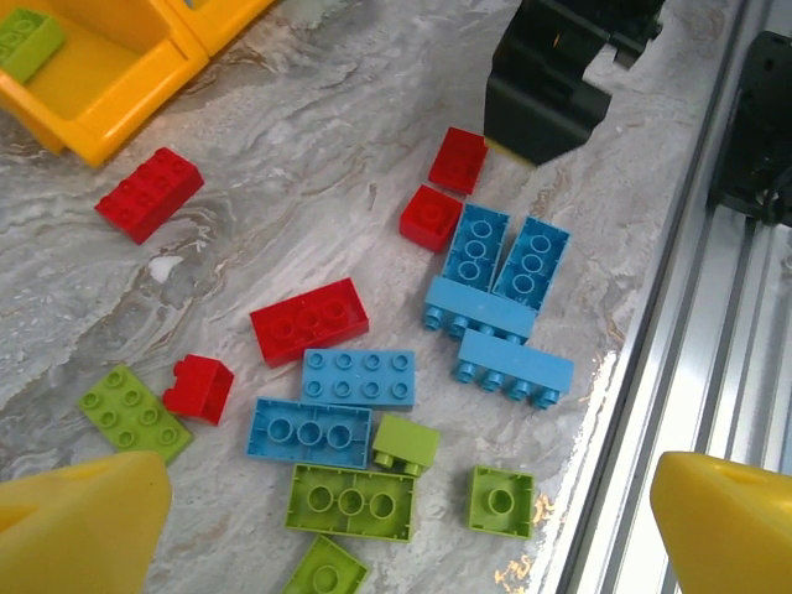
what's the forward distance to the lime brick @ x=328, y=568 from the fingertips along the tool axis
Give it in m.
0.091 meters

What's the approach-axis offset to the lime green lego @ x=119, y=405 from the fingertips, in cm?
14.9 centimeters

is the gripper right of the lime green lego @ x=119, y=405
yes

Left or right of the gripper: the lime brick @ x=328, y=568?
left

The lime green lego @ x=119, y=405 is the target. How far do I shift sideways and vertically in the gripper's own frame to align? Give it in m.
left 0.163 meters, down 0.101 meters

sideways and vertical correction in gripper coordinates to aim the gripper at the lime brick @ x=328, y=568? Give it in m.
left 0.040 meters, down 0.157 meters

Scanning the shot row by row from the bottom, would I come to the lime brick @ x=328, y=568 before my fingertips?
yes

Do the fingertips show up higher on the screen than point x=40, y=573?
yes

